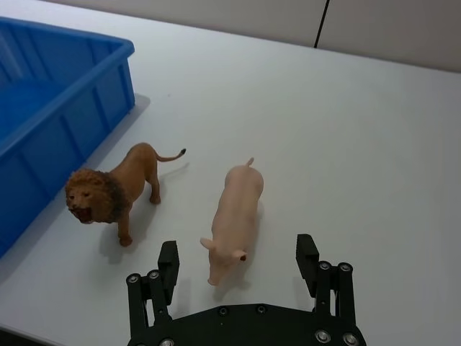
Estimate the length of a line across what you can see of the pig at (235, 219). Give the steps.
True size ≈ 9.1 cm
Edge pixels: (210, 284), (256, 170)
Size in pixels = √((256 - 210)² + (284 - 170)²) = 123 px
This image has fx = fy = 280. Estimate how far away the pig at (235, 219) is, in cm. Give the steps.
Distance = focal length · true size / size in pixels = 280 · 9.1 / 123 = 20.7 cm
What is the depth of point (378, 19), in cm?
43.9
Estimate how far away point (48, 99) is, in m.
0.33
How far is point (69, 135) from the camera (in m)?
0.24
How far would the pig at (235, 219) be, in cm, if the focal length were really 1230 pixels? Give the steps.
Distance = focal length · true size / size in pixels = 1230 · 9.1 / 123 = 91.0 cm
